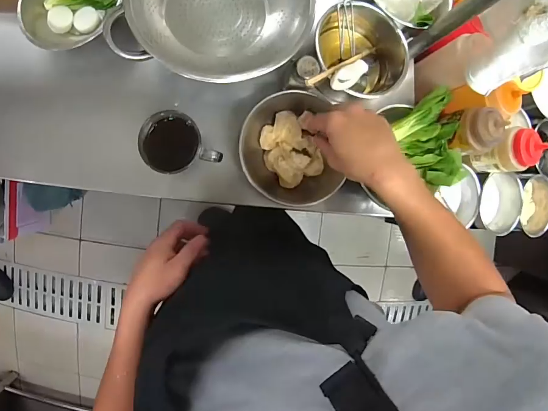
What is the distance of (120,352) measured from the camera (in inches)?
15.74

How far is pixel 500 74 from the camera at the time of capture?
1.371 ft

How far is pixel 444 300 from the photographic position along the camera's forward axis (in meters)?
0.39

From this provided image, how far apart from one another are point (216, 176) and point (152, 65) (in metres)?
0.20

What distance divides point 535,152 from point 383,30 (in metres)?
0.30

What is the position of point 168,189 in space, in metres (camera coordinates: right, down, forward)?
(-0.157, -0.023, 0.547)

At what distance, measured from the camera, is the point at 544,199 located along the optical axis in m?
0.68

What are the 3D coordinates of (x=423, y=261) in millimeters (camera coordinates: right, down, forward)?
(166, 64, 390)

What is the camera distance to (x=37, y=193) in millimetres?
1027

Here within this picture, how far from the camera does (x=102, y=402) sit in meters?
0.37

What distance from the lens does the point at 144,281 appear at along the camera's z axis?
0.43 metres

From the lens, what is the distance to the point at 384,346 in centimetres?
21.7

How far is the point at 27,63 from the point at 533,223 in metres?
1.04

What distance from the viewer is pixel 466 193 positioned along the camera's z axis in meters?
0.64

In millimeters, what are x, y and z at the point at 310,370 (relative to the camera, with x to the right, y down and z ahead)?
(25, 106, 226)
